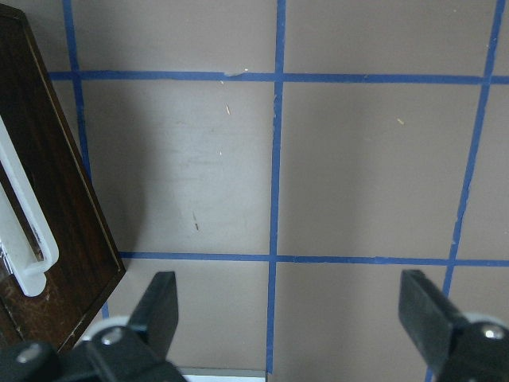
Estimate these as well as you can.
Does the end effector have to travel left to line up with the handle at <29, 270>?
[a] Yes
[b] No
a
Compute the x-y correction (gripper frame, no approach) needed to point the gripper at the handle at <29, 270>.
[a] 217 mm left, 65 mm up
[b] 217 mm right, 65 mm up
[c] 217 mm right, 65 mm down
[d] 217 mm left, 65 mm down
d
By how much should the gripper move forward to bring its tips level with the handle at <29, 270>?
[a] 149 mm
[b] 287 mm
a
